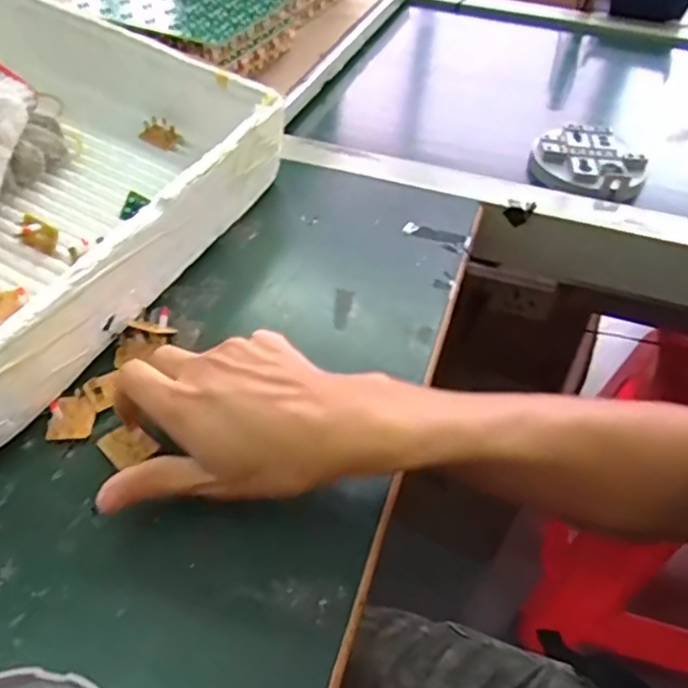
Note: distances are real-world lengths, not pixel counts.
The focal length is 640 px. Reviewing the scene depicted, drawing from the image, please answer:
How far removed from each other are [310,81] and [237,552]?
47.9cm

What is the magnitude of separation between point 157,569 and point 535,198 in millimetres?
435

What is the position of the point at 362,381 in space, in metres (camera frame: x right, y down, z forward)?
(0.010, 0.019, 0.323)

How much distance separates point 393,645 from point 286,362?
31.8 centimetres

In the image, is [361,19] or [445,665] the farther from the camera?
[361,19]

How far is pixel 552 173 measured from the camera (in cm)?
56.0

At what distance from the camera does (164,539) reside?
332mm

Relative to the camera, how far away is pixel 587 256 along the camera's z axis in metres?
0.54

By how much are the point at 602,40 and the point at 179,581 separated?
0.82 metres

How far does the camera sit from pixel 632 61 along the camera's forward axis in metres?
0.83

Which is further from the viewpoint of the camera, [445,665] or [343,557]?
[445,665]

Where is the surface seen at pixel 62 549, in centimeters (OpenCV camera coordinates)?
(-14.4, 10.5, 32.6)

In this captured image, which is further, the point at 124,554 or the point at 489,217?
the point at 489,217

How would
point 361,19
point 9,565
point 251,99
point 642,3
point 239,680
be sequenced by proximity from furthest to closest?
point 642,3, point 361,19, point 251,99, point 9,565, point 239,680

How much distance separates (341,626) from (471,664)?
0.863 ft

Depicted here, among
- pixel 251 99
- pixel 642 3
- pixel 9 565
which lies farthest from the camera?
pixel 642 3

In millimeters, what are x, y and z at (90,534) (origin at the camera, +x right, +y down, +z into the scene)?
(-132, 99, 331)

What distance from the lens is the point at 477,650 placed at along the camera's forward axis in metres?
0.53

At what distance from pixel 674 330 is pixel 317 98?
54.0 centimetres

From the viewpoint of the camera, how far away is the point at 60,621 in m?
0.30

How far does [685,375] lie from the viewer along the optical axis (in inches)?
33.90

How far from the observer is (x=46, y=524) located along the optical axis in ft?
1.09

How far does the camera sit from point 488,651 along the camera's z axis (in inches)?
20.83
